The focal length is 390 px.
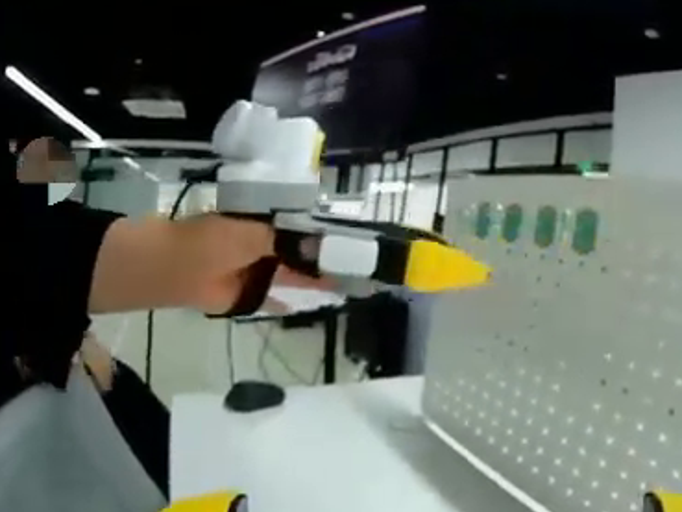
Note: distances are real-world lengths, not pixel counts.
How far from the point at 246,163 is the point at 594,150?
411.9cm

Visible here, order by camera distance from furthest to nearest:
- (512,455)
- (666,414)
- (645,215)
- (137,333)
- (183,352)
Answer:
(137,333) > (183,352) > (512,455) > (645,215) > (666,414)

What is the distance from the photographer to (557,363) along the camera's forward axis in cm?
33.7

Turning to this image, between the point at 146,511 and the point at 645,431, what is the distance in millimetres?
482

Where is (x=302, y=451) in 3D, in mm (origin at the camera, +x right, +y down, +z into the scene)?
(-62, 249, 464)

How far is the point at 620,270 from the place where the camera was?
28.0cm

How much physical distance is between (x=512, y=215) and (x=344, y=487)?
0.37 m

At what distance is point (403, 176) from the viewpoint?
17.627 feet

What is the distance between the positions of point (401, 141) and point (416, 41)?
21.9cm

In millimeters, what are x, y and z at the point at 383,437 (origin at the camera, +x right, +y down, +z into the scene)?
(52, 256, 513)

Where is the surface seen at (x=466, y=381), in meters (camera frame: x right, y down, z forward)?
(0.160, 0.163, 0.469)

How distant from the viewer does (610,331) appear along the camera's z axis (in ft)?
0.93

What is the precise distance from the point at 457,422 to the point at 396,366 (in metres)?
2.33

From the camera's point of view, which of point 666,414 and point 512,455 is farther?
point 512,455

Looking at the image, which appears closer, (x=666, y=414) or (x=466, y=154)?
(x=666, y=414)

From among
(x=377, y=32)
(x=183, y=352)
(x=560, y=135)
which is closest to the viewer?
(x=377, y=32)

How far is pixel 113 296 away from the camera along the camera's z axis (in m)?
0.26

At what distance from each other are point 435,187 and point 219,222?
4954mm

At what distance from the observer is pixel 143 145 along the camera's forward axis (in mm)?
5498

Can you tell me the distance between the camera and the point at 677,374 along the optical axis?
0.21 m

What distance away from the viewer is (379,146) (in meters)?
0.73

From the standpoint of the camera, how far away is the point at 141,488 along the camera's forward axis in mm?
315

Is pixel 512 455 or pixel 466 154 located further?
pixel 466 154
